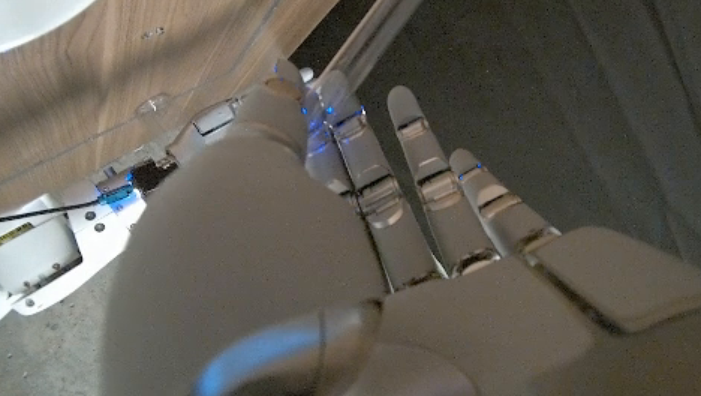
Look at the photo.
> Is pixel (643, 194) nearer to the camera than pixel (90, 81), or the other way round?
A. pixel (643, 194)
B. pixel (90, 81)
B.
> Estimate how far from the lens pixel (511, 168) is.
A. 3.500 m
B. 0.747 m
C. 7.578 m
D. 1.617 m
B.
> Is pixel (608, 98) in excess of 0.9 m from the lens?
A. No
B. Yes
A.
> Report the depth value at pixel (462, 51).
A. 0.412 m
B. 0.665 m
B.
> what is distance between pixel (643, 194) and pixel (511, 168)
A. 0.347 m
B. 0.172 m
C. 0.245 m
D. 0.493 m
C.
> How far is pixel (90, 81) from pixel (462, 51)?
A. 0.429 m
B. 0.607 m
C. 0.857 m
B.
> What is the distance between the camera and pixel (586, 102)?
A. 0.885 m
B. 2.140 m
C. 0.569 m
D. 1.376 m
C.
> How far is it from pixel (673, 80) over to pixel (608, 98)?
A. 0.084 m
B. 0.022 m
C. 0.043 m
A.
